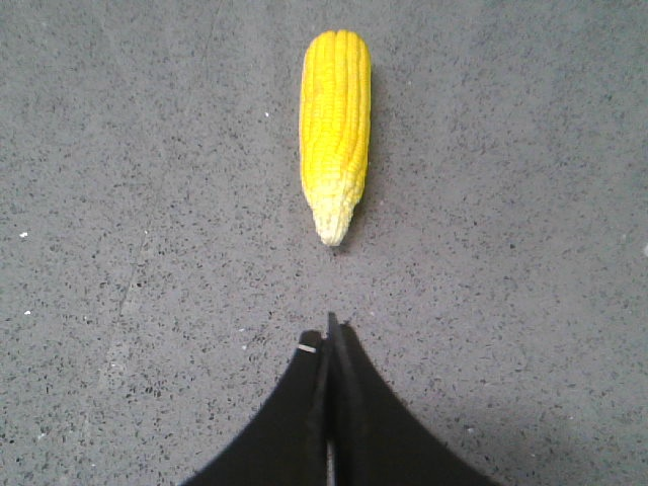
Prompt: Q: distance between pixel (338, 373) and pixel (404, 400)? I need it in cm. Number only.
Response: 19.1

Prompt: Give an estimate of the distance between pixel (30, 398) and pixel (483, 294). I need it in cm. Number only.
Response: 26.0

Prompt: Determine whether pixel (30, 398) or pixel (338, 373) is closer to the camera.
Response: pixel (338, 373)

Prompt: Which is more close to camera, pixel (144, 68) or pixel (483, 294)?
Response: pixel (483, 294)

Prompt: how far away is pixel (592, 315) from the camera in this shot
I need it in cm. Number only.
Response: 29.3

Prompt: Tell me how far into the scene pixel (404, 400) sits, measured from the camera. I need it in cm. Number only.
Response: 26.6

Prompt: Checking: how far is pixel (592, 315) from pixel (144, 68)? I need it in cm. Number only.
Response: 38.0

